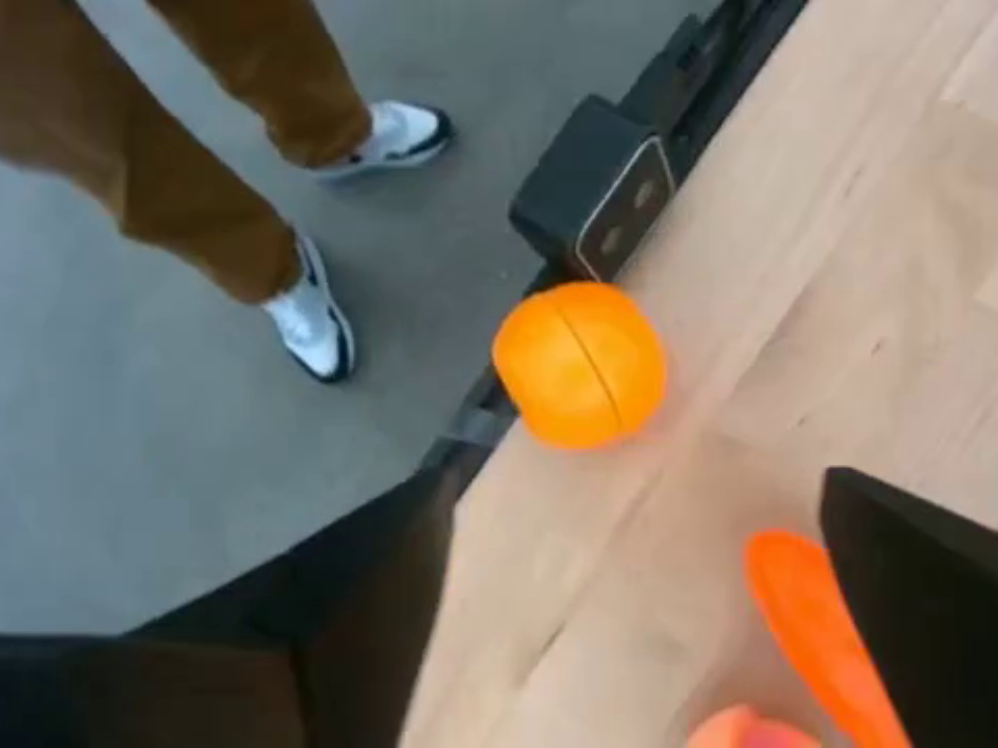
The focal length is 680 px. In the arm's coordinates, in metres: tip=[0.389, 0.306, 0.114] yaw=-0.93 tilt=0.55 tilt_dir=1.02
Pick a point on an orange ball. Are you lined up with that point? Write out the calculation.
Orange ball: at (576, 350)
Where the gripper would land: (698, 484)
Gap right in the picture ≈ -0.031 m
Gap up in the picture ≈ 0.039 m
Picture right, in the arm's axes = (cos(yaw), sin(yaw)) = (cos(-0.93), sin(-0.93)) = (0.598, -0.802)
Picture up, in the arm's axes = (-sin(yaw), cos(yaw)) = (0.802, 0.598)
Move = gap right × picture right + gap up × picture up = -0.031 × (0.598, -0.802) + 0.039 × (0.802, 0.598) = (0.013, 0.048) m
Goal = tip + move = (0.389, 0.306) + (0.013, 0.048) = (0.402, 0.354) m
Length of the move = √(0.013² + 0.048²) = 0.050 m
Lined up (within 0.02 m)? 0.050 ≥ 0.02, so no
